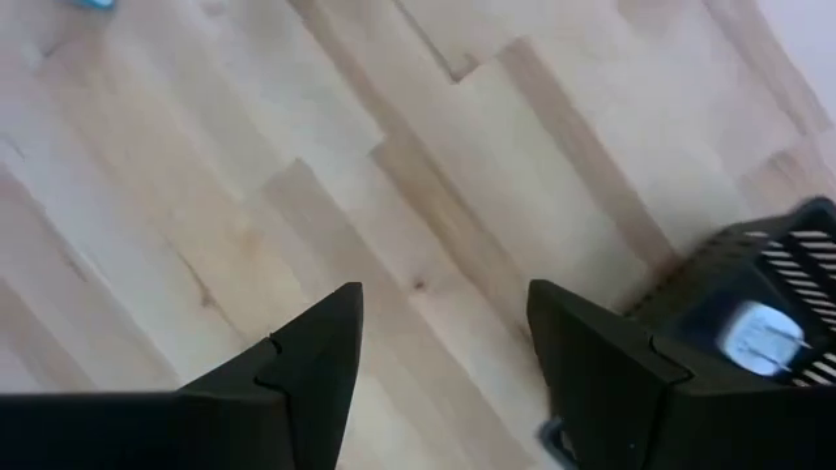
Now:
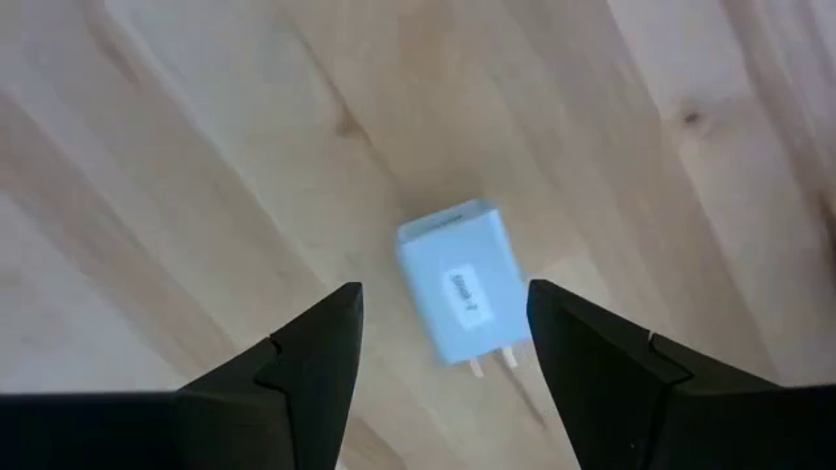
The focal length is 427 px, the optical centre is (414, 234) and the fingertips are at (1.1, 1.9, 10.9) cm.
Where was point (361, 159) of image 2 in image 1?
[215, 319]
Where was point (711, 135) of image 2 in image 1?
[435, 294]
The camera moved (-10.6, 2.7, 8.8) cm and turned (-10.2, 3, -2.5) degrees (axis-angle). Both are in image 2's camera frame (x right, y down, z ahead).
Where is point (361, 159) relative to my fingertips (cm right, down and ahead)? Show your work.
Same point in image 1: (215, 319)
Lens distortion: small
With the camera's turn undone = (215, 319) rotated by (10.2, -3, 2.5) degrees = (189, 234)
Shift in x = 189 - 361 = -172 px
Pixels from centre = 189 - 414 = -225 px
Depth = (focal length * move right - pixels from centre * move ahead) / shift = (427 * (-10.6) - (-225) * 8.8) / (-172) = (-4526.2 - (-1980)) / (-172) = -2546.2 / (-172) = 14.8 cm
Right of the camera = (x - centre x) * depth / focal length = (361 - 414) * 14.8 / 427 = -1.8 cm
Down from the camera = (y - centre y) * depth / focal length = (159 - 234) * 14.8 / 427 = -2.6 cm
From the fingertips = (right, down, depth) - fingertips = (-1.8, -2.6, 14.8) - (1.1, 1.9, 10.9) = (-2.9, -4.5, 3.9) cm
Would closing now pinch that exact spot? no
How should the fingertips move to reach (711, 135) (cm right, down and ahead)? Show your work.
Same point in image 1: (435, 294)
Lens distortion: small
With the camera's turn undone = (435, 294) rotated by (10.2, -3, 2.5) degrees = (412, 218)
Shift in x = 412 - 711 = -299 px
Pixels from centre = 412 - 414 = -2 px
Depth = (focal length * move right - pixels from centre * move ahead) / shift = (427 * (-10.6) - (-2) * 8.8) / (-299) = (-4526.2 - (-17.6)) / (-299) = -4508.6 / (-299) = 15.1 cm
Right of the camera = (x - centre x) * depth / focal length = (711 - 414) * 15.1 / 427 = 10.5 cm
Down from the camera = (y - centre y) * depth / focal length = (135 - 234) * 15.1 / 427 = -3.5 cm
From the fingertips = (right, down, depth) - fingertips = (10.5, -3.5, 15.1) - (1.1, 1.9, 10.9) = (9.4, -5.4, 4.2) cm
Would closing now pinch that exact spot? no
